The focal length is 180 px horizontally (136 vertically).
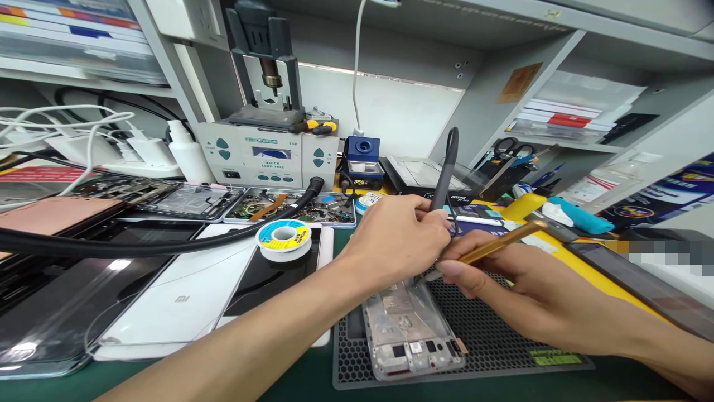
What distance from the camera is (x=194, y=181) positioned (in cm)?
28.5

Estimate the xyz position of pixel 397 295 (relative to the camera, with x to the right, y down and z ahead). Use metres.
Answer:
(0.044, 0.126, 0.181)

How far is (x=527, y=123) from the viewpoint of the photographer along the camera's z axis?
0.316 m

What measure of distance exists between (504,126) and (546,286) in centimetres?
36.2

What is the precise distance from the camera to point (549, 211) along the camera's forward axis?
1.198 feet

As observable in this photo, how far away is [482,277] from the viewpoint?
131mm

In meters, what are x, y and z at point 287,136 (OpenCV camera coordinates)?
(-0.092, -0.118, 0.246)

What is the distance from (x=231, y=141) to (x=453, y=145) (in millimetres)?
285

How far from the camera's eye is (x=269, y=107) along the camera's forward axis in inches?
10.72

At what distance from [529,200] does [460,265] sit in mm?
311

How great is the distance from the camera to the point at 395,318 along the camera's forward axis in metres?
0.161

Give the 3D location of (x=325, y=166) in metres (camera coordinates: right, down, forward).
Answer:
(-0.045, -0.072, 0.282)

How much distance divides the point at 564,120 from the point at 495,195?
201mm

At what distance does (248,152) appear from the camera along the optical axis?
0.841ft

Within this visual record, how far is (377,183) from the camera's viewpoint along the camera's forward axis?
35.7 centimetres

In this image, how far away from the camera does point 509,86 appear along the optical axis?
0.310m
